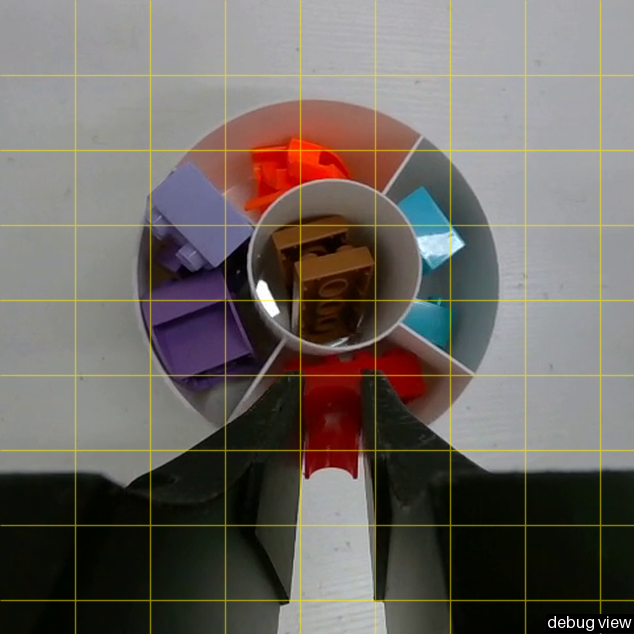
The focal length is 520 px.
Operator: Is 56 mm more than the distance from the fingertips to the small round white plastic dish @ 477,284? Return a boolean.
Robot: false
